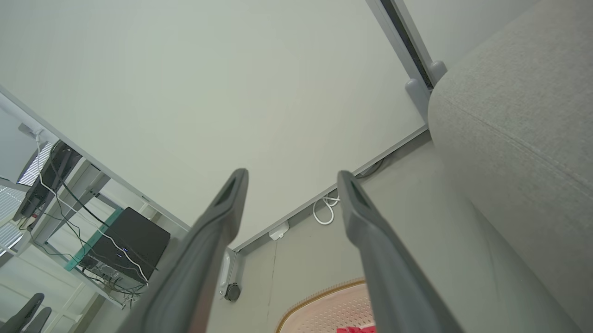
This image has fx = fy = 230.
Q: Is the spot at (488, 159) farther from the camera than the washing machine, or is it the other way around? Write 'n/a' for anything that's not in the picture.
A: n/a
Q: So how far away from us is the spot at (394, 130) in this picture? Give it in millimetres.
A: roughly 734 millimeters
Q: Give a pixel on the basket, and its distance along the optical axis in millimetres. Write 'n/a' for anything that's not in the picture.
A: (324, 310), 492 millimeters
